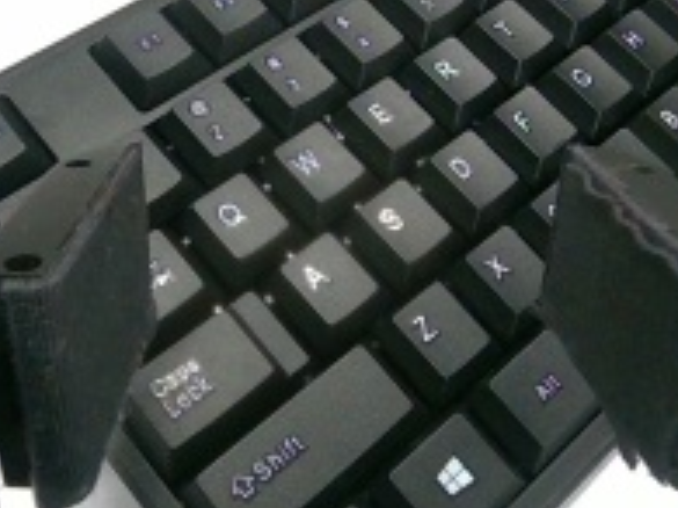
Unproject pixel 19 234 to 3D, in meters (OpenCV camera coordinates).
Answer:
(-0.034, -0.002, 0.079)

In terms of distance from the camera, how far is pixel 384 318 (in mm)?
136

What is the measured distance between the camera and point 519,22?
0.546ft

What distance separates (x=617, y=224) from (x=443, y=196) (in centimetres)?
6.2

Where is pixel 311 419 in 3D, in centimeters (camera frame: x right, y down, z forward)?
(-0.5, 2.7, 12.2)

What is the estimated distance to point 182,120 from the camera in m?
0.141

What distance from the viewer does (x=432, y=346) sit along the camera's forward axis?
13.1 cm

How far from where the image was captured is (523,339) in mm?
141

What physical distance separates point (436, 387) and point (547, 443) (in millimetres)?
21

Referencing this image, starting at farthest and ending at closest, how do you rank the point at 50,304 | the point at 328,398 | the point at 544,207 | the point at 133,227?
1. the point at 544,207
2. the point at 328,398
3. the point at 133,227
4. the point at 50,304

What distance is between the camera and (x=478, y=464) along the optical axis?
0.408 ft

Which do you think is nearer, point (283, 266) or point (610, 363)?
point (610, 363)

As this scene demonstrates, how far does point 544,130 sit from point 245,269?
68 millimetres

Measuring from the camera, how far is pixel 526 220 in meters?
0.147

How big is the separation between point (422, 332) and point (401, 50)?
0.206ft

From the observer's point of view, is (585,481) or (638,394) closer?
(638,394)

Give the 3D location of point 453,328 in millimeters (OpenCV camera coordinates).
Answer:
(20, 13, 133)

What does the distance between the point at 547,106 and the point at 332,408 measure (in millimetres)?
79

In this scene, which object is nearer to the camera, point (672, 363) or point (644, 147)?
point (672, 363)

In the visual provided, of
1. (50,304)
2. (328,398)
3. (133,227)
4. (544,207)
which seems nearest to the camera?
(50,304)

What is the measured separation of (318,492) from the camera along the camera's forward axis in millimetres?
117

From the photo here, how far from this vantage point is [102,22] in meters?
0.152

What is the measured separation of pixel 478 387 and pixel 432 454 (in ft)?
0.051
